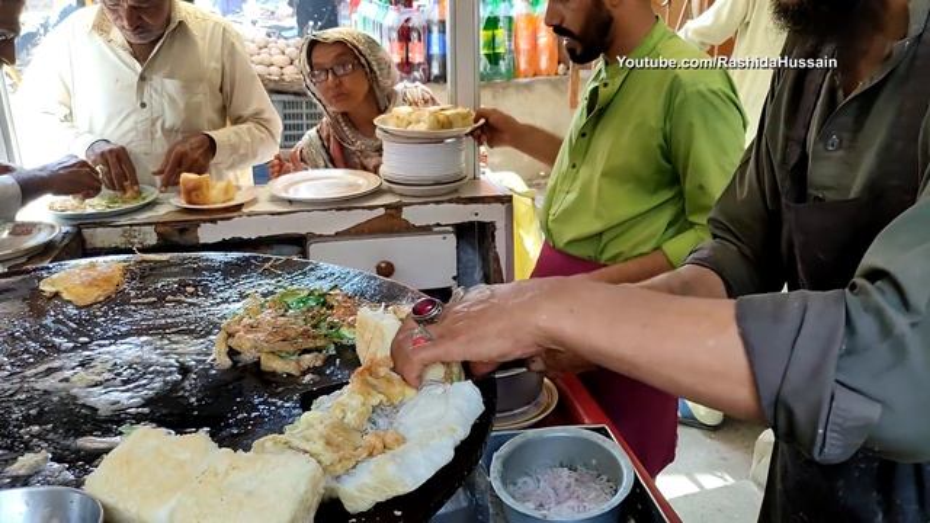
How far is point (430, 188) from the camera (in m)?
2.635
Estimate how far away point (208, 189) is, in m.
2.537
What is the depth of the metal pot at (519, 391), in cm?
168.0
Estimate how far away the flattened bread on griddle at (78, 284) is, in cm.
174.2
